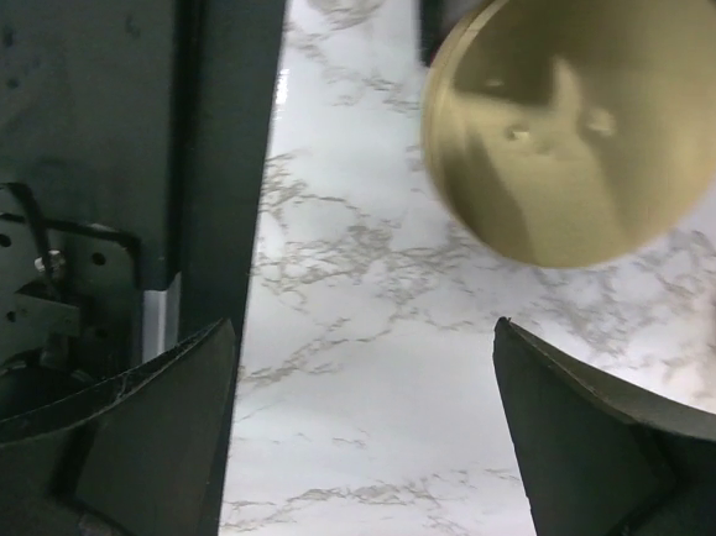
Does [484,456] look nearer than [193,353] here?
No

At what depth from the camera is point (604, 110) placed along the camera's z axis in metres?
0.125

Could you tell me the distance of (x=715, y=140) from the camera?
12.6 cm

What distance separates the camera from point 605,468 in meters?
0.079

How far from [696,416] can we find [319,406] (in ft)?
0.678

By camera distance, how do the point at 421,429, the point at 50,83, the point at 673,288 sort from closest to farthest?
the point at 50,83
the point at 673,288
the point at 421,429

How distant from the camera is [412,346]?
0.795ft

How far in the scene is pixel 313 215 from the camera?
0.698 feet

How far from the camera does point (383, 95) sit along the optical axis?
0.189 metres

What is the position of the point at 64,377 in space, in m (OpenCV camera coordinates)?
(-0.137, 0.051, 0.227)

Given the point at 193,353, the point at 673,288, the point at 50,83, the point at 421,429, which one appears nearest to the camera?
the point at 193,353

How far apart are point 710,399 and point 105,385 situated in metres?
0.288

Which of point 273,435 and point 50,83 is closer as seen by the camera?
point 50,83

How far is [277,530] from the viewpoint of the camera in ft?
1.022

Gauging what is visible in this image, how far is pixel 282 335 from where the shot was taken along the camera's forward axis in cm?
24.2

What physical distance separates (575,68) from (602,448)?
9.2 centimetres

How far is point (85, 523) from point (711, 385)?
0.288 m

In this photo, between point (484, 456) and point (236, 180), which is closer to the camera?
point (236, 180)

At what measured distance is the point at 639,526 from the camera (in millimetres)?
70

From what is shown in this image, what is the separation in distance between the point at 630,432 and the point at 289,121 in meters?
0.164

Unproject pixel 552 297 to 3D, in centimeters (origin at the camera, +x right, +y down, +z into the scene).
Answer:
(9.2, 1.4, 22.7)

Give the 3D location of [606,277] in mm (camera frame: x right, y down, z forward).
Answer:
(116, 4, 221)

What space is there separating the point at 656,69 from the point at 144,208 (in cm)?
19.4
